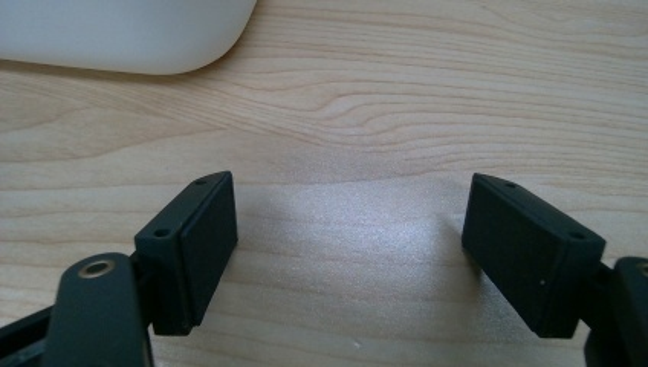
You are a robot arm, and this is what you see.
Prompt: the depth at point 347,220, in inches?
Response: I'd say 4.2 inches.

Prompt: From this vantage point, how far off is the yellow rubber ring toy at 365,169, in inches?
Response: This image doesn't seem to have a yellow rubber ring toy in it.

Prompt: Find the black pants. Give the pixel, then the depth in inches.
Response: I don't see any black pants in this image.

